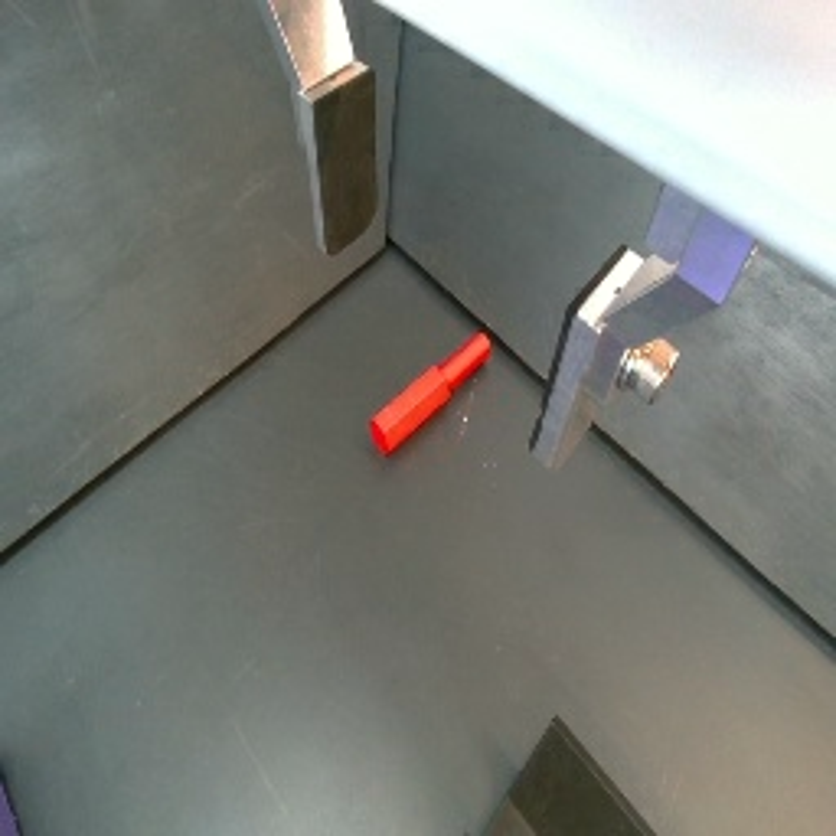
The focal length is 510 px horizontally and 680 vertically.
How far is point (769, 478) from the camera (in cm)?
30.0
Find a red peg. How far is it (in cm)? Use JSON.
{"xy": [426, 396], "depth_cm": 34.5}
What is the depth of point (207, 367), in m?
0.362
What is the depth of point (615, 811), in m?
0.219
